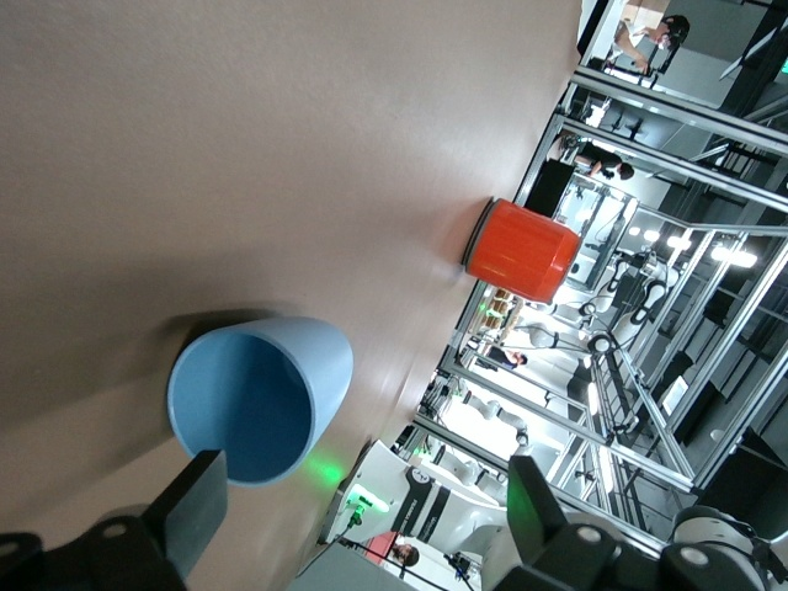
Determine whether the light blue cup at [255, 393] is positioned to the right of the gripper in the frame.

no

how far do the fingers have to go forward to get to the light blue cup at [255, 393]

12.7 cm

